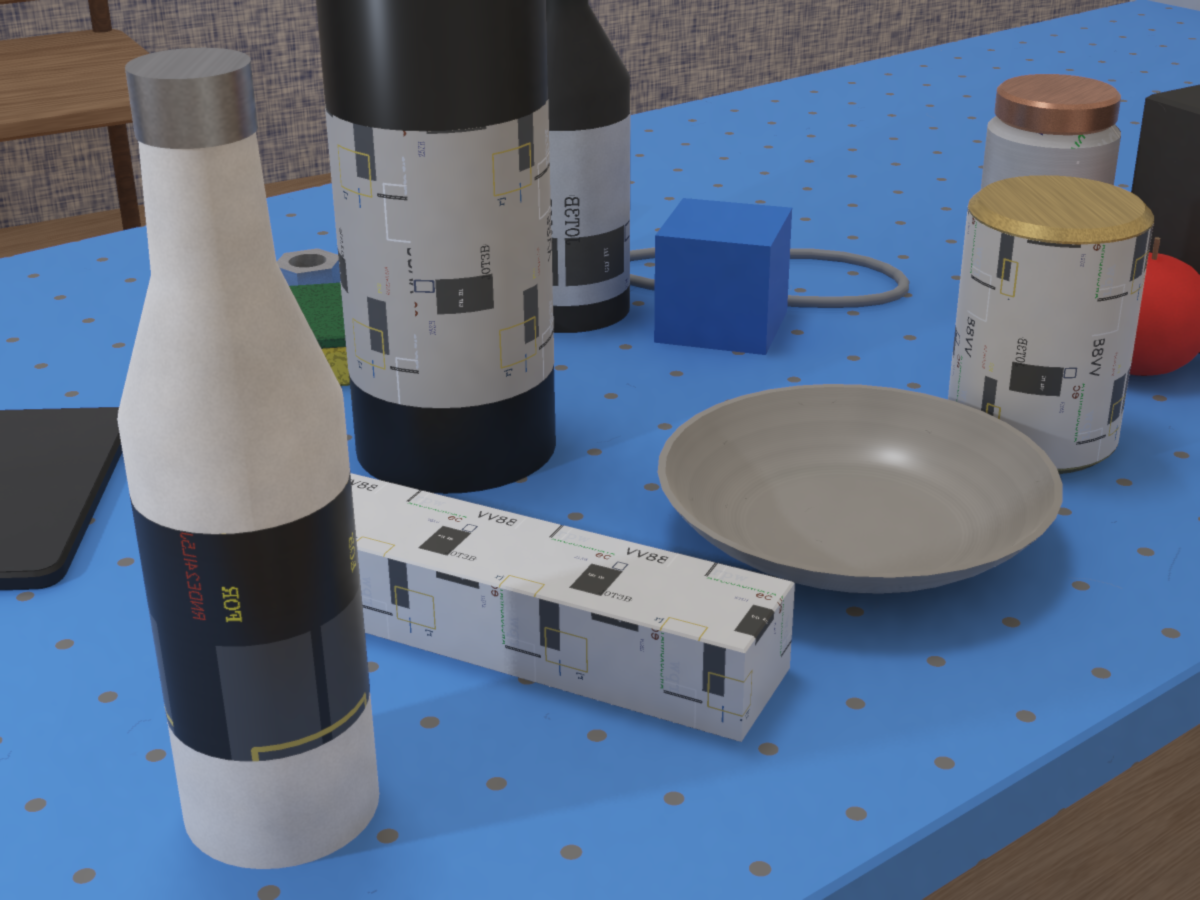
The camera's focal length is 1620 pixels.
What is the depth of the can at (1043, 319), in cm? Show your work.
Actual size ≈ 11.1 cm
Edges: (1025, 434), (1066, 176)
Size in pixels = √((1066 − 1025)² + (434 − 176)²) = 261 px
Distance from the camera = focal length × actual size ÷ size in pixels = 1620 × 11.1 ÷ 261 = 68.9 cm
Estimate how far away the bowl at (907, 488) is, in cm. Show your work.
Actual size ≈ 15.2 cm
Edges: (662, 488), (1062, 488)
Size in pixels = 1062 − 662 = 400 px
Distance from the camera = focal length × actual size ÷ size in pixels = 1620 × 15.2 ÷ 400 = 61.6 cm
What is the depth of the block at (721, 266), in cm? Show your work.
Actual size ≈ 7.7 cm
Edges: (714, 348), (727, 202)
Size in pixels = √((727 − 714)² + (348 − 202)²) = 147 px
Distance from the camera = focal length × actual size ÷ size in pixels = 1620 × 7.7 ÷ 147 = 84.9 cm
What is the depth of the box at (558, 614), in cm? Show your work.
Actual size ≈ 5.6 cm
Edges: (542, 683), (580, 530)
Size in pixels = √((580 − 542)² + (683 − 530)²) = 158 px
Distance from the camera = focal length × actual size ÷ size in pixels = 1620 × 5.6 ÷ 158 = 57.4 cm
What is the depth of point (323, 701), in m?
0.459
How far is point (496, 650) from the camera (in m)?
0.559
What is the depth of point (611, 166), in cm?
79.0
